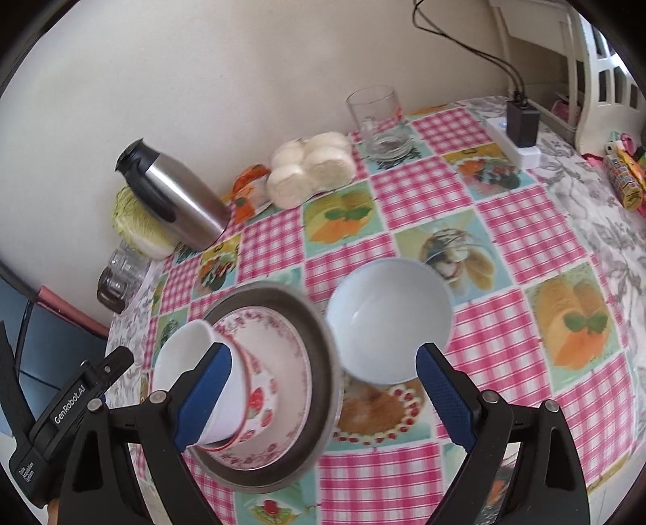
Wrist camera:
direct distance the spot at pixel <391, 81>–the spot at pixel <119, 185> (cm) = 75.8
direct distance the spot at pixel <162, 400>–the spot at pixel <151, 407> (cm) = 0.5
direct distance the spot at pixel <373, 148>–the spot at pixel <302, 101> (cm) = 22.7
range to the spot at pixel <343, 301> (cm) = 23.8
